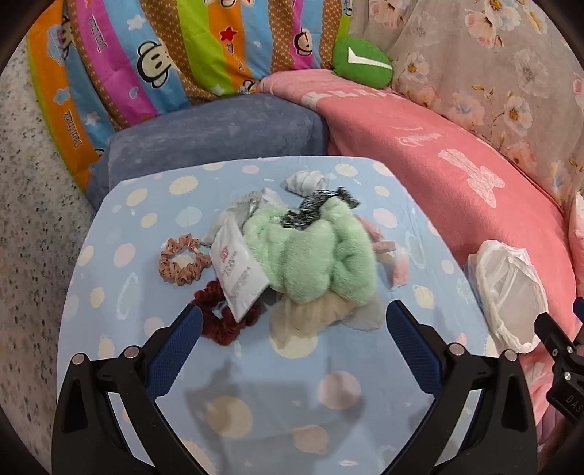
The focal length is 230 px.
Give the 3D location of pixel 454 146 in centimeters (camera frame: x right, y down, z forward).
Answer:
(54.6, -30.5, 56.6)

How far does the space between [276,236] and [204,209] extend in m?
0.20

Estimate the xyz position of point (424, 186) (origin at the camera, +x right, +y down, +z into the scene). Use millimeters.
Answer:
(330, -126, 484)

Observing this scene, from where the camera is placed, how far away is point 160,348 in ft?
0.22

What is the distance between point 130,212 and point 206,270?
0.736ft

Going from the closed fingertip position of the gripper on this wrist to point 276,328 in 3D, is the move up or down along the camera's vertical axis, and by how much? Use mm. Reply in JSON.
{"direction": "down", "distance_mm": 69}

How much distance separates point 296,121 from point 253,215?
525 millimetres

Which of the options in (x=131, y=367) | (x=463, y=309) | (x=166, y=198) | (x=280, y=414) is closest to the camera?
(x=131, y=367)

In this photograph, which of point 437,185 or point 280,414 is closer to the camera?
point 280,414

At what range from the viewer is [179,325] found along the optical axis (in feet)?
0.28

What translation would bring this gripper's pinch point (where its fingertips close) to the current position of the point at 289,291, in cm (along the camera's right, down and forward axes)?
(-0.3, 1.4, 6.9)

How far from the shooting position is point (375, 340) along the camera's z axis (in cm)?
23.4

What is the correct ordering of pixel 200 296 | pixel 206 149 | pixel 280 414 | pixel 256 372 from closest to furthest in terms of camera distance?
pixel 280 414, pixel 256 372, pixel 200 296, pixel 206 149

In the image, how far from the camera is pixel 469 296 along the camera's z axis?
0.891ft

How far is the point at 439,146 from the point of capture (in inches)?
20.96

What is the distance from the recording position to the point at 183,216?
34.2cm

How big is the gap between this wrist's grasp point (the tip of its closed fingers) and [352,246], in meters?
0.09

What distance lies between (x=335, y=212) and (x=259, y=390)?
21.1 cm

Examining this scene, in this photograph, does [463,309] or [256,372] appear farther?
[463,309]

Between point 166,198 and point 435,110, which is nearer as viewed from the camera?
point 166,198

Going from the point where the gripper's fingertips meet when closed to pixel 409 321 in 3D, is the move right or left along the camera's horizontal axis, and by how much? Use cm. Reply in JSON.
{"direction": "right", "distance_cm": 5.2}

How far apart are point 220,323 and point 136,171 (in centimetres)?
44.6

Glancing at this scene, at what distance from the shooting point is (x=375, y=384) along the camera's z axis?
0.20 metres

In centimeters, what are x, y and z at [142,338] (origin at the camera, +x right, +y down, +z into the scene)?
(-18.5, 12.5, 21.0)

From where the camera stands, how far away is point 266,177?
0.42m

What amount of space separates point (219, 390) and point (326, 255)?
0.594ft

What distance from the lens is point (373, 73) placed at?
2.975 ft
